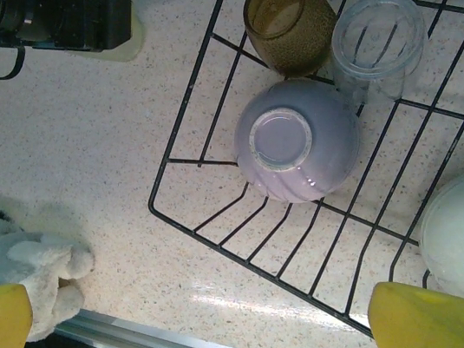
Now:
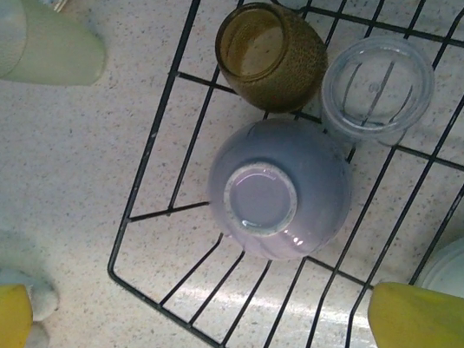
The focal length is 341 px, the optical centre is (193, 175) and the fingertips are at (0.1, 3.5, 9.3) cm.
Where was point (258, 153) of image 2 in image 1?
[279, 101]
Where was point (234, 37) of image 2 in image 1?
[260, 7]
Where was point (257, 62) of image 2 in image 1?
[278, 26]
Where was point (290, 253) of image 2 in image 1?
[307, 193]
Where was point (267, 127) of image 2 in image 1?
[287, 83]
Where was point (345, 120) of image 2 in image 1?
[353, 65]
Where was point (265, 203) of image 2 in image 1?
[285, 142]
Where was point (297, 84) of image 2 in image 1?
[311, 44]
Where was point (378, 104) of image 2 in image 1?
[383, 59]
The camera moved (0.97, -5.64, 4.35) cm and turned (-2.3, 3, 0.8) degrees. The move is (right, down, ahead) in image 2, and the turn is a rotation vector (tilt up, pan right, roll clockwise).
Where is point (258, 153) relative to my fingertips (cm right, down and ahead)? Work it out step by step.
Same point in image 1: (279, 101)
Lens distortion: small
With the camera's turn undone = (279, 101) rotated by (2.3, -3, -0.8) degrees = (260, 86)
Disparity in y = 86 - 153 = -67 px
Pixels from centre = 86 - 175 = -89 px
Depth = (focal length × move down - pixels from centre × move ahead) / disparity = (341 × (-5.64) - (-89) × 4.35) / (-67) = (-1923.24 - (-387.15)) / (-67) = -1536.09 / (-67) = 22.9 cm
Right of the camera = (x - centre x) × depth / focal length = (258 - 193) × 22.9 / 341 = 4.4 cm
Down from the camera = (y - centre y) × depth / focal length = (153 - 175) × 22.9 / 341 = -1.5 cm
Offset = (right, down, depth) - fingertips = (4.4, -1.5, 22.9) - (0.1, 3.5, 9.3) = (4.3, -5.0, 13.6) cm
Between the fingers? no
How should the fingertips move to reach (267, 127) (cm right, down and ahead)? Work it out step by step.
Same point in image 1: (287, 83)
Lens distortion: small
With the camera's turn undone = (287, 83) rotated by (2.3, -3, -0.8) degrees = (268, 68)
Disparity in y = 68 - 127 = -59 px
Pixels from centre = 68 - 175 = -107 px
Depth = (focal length × move down - pixels from centre × move ahead) / disparity = (341 × (-5.64) - (-107) × 4.35) / (-59) = (-1923.24 - (-465.45)) / (-59) = -1457.79 / (-59) = 24.7 cm
Right of the camera = (x - centre x) × depth / focal length = (267 - 193) × 24.7 / 341 = 5.4 cm
Down from the camera = (y - centre y) × depth / focal length = (127 - 175) × 24.7 / 341 = -3.5 cm
Offset = (right, down, depth) - fingertips = (5.4, -3.5, 24.7) - (0.1, 3.5, 9.3) = (5.3, -7.0, 15.4) cm
Between the fingers? no
